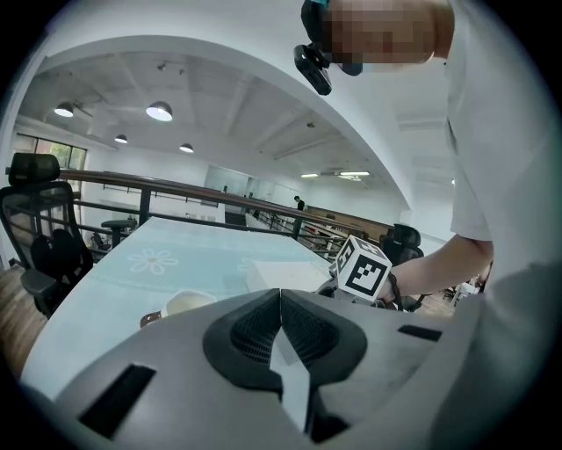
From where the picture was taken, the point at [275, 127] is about 149.3 in away.
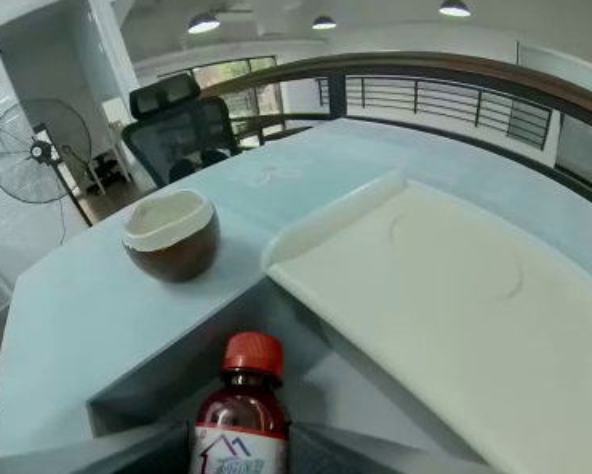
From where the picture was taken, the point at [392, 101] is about 230.7 in away.
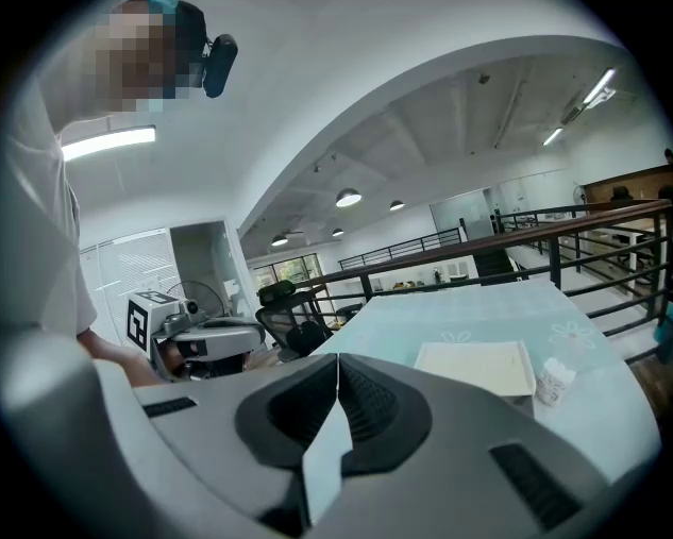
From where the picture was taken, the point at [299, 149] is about 49.8 in away.
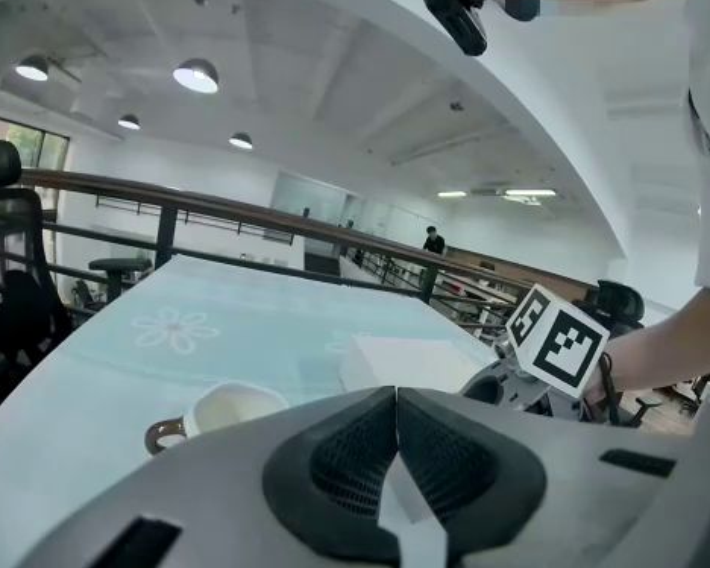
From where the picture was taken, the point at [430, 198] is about 221.2 in away.
